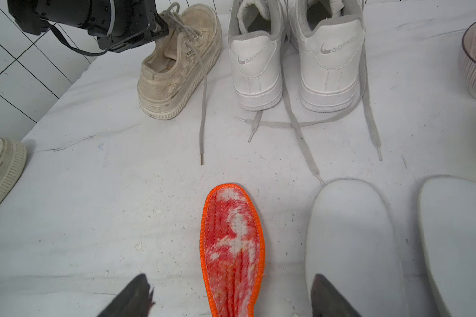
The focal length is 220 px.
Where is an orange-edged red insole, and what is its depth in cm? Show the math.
Position in the image: (231, 264)
Edge pixels: (202, 270), (264, 270)
Apparent span = 264 - 202 = 62 px
True span: about 6.7 cm
Depth = focal length * true span / apparent span = 220 * 6.7 / 62 = 23.8 cm
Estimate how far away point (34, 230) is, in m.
0.360
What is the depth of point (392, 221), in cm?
22.7
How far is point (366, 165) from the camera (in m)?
0.266
